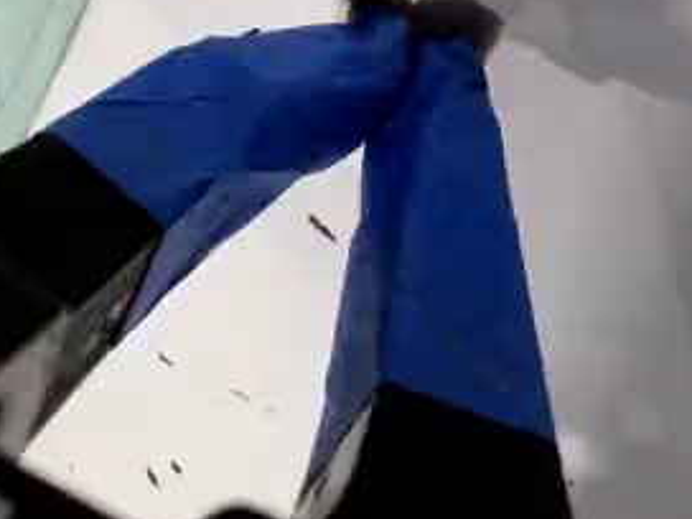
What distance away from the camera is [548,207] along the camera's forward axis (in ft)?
0.62

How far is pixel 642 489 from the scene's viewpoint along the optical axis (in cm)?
19.5

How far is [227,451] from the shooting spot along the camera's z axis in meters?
0.27

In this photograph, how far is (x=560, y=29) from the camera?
0.17 m
